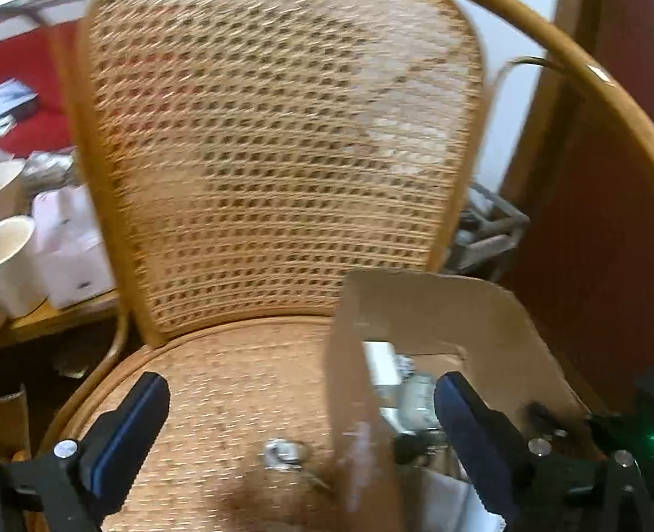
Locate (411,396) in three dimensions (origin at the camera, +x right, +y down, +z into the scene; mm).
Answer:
(71, 107, 263)

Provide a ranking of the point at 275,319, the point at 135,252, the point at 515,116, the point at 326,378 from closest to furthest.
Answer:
the point at 135,252 → the point at 326,378 → the point at 275,319 → the point at 515,116

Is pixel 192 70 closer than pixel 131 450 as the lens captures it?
No

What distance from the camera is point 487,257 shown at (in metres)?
0.76

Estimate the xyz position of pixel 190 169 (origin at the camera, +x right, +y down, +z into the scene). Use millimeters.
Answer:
(-114, -82, 264)

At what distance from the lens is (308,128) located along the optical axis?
0.28 metres

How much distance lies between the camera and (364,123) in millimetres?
294

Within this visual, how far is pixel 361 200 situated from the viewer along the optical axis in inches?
12.94

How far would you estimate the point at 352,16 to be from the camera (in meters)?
0.25

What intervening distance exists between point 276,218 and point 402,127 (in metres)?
0.15

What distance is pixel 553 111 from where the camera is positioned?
2.302 feet

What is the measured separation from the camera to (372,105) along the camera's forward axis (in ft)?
0.94

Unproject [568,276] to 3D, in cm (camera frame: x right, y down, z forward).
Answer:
(78.6, 2.3, 91.2)

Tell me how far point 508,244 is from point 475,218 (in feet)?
0.81

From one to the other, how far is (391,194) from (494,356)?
0.19 metres

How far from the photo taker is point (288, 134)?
27.9 cm

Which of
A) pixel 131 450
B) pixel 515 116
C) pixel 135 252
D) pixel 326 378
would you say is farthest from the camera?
pixel 515 116

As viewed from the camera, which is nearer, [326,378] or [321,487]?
[321,487]

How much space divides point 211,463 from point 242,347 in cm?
13.0

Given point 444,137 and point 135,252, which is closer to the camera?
point 135,252

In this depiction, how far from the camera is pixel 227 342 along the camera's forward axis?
1.119 feet

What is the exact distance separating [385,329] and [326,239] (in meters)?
0.11

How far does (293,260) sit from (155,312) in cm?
14.7
